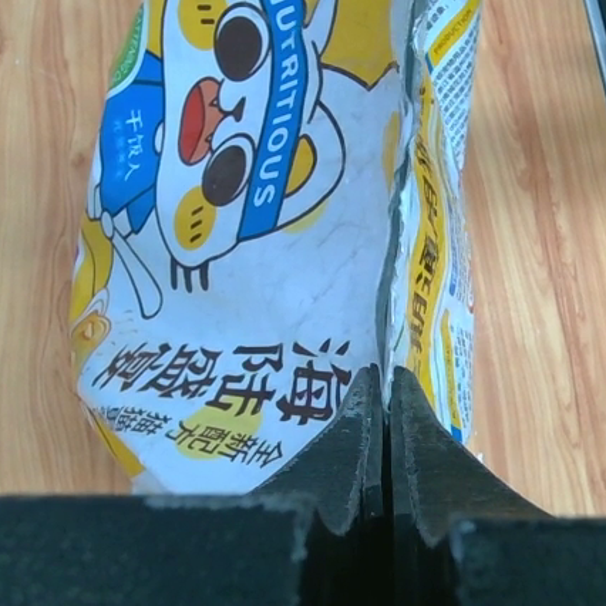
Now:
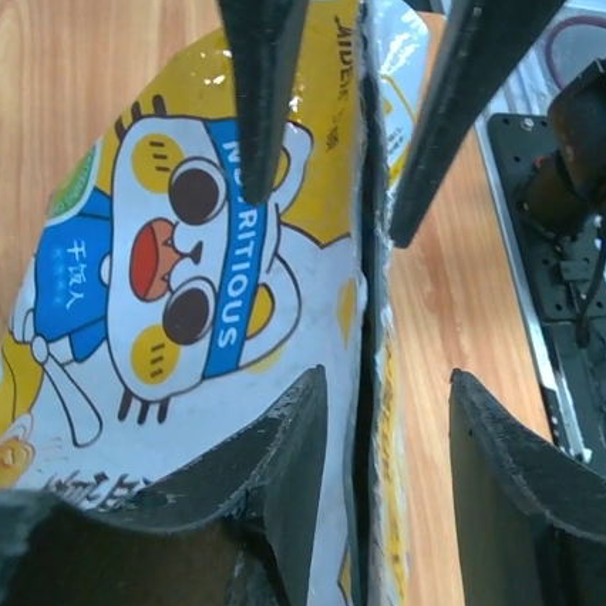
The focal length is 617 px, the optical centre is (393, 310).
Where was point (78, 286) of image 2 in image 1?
[136, 157]
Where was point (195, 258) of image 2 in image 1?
[237, 115]
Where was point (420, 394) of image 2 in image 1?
[511, 279]
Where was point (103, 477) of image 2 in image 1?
[166, 347]
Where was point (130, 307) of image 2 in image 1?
[175, 173]
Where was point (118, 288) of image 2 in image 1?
[168, 154]
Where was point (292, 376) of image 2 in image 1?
[336, 237]
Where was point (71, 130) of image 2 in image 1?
hidden
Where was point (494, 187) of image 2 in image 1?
[600, 48]
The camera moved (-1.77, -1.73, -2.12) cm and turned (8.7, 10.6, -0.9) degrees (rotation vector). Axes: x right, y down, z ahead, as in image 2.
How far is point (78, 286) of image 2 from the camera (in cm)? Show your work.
In image 1: (136, 157)
Lens distortion: small
With the camera's turn undone = (136, 157) rotated by (-8.7, -10.6, 0.9) degrees = (1, 238)
Shift in x = 1 − 78 = -77 px
Pixels from centre = 1 − 393 = -392 px
Depth = (focal length × move right − pixels from centre × move ahead) / shift = (617 × (-1.77) − (-392) × (-2.12)) / (-77) = (-1092.09 − 831.04) / (-77) = -1923.13 / (-77) = 25.0 cm
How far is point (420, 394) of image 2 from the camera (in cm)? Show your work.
In image 1: (511, 279)
Lens distortion: small
With the camera's turn undone = (511, 279) rotated by (-8.7, -10.6, 0.9) degrees = (395, 374)
Shift in x = 395 − 420 = -25 px
Pixels from centre = 395 − 393 = 2 px
Depth = (focal length × move right − pixels from centre × move ahead) / shift = (617 × (-1.77) − 2 × (-2.12)) / (-25) = (-1092.09 − (-4.24)) / (-25) = -1087.85 / (-25) = 43.5 cm
